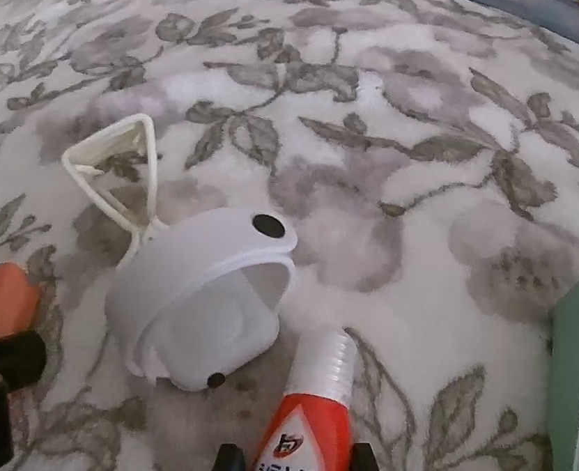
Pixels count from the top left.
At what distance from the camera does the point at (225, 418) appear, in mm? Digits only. 124
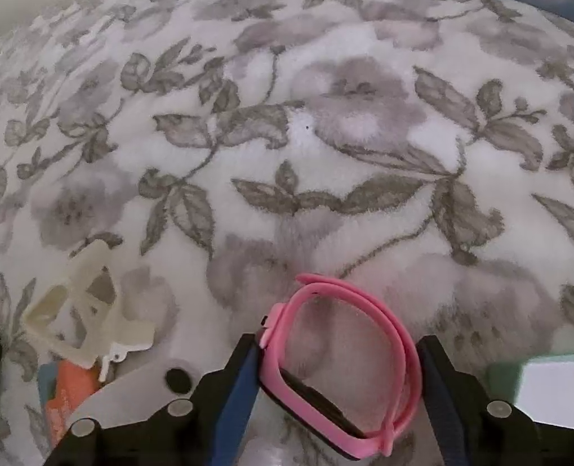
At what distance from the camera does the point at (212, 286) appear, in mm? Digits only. 145
